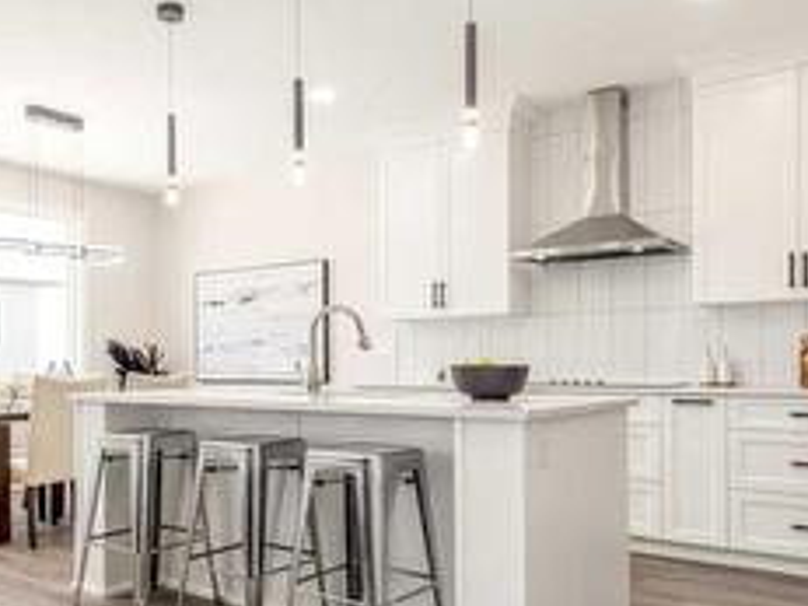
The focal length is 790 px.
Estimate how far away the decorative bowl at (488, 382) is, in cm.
238.9
